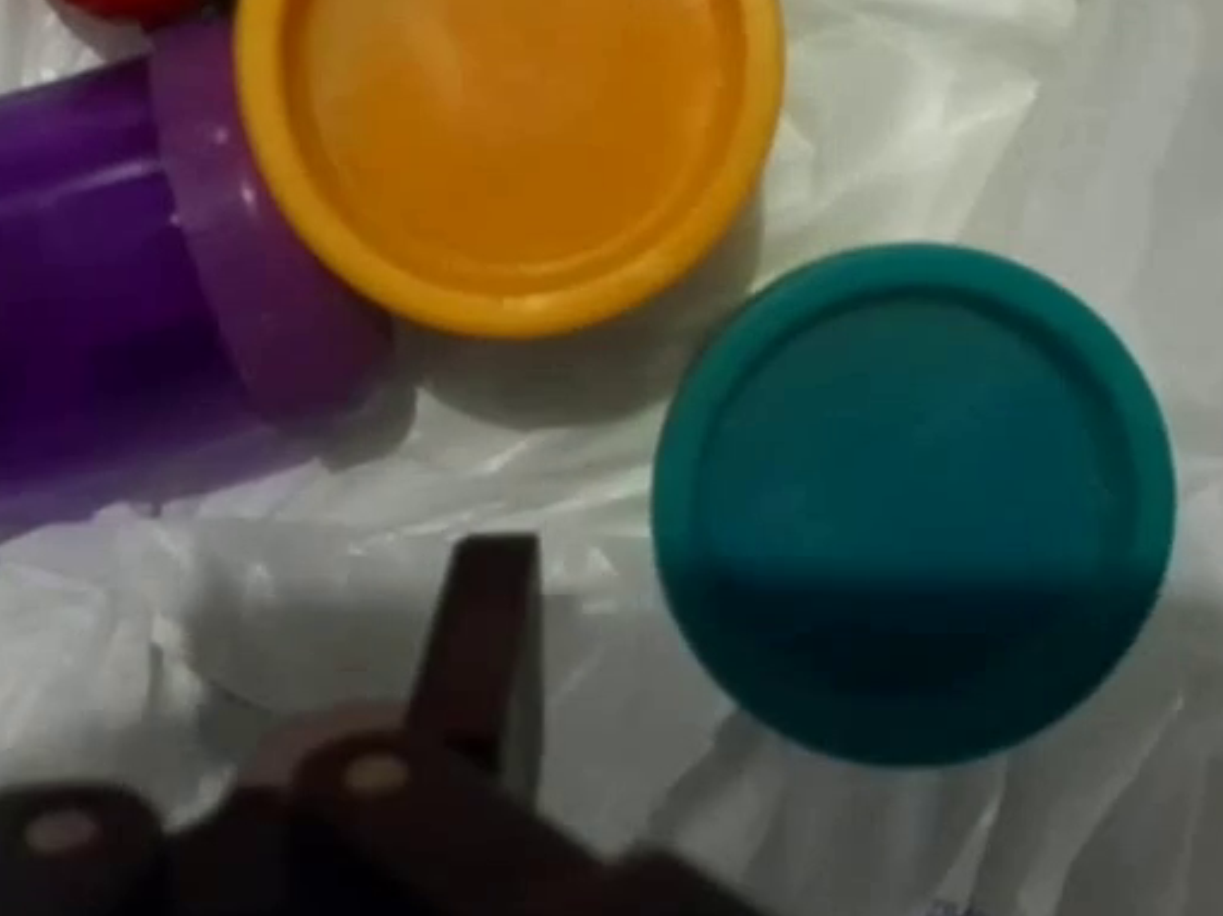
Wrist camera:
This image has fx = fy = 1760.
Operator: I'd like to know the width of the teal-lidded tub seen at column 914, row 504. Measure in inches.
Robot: Around 2.0 inches.
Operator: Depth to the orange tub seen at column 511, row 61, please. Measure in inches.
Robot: Around 6.6 inches.
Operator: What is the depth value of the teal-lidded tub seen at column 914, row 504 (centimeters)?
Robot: Around 17.4 centimeters.
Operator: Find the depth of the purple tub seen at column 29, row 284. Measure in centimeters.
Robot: Around 17.8 centimeters.
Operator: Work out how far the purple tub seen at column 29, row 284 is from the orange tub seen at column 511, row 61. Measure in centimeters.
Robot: Around 5.5 centimeters.
